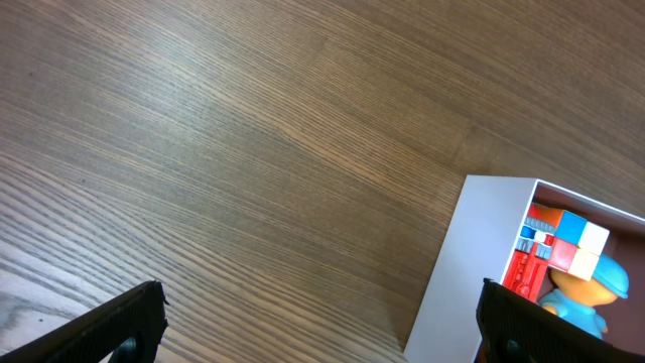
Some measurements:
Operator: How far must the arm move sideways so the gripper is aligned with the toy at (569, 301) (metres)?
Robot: 0.237 metres to the right, roughly.
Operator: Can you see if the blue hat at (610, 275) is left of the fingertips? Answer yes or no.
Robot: No.
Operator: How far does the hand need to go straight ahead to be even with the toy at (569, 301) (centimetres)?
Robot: 15.8 centimetres or so.
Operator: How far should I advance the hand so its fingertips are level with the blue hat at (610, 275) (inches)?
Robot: That'd be 6.1 inches.
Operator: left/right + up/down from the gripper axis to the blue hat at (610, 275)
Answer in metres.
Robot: You'd move 0.261 metres to the right and 0.133 metres down.
